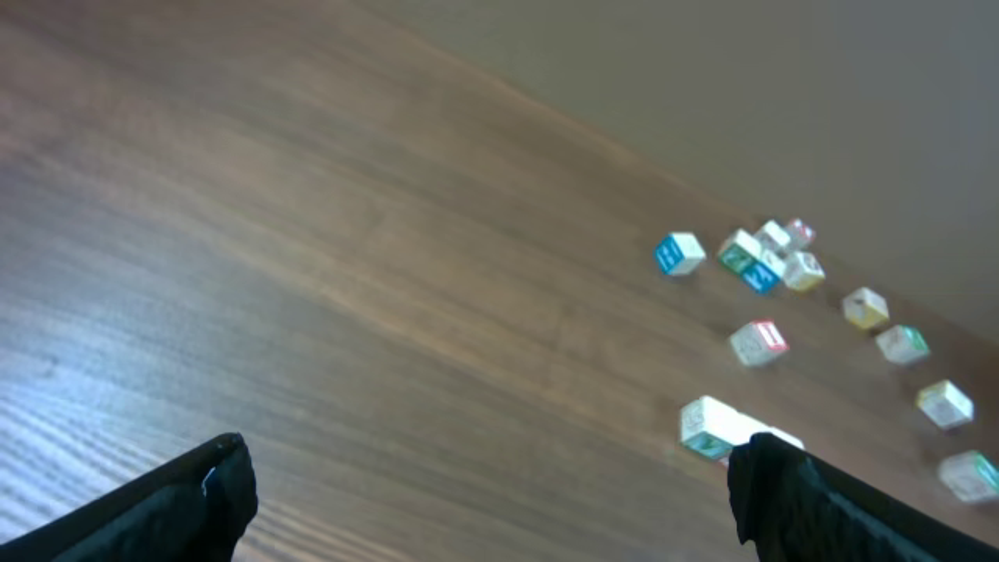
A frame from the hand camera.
**Question:** Robot, is the baseball cube seen at x=678, y=252 under 210 millimetres from your finger tips? Yes or no?
**Answer:** no

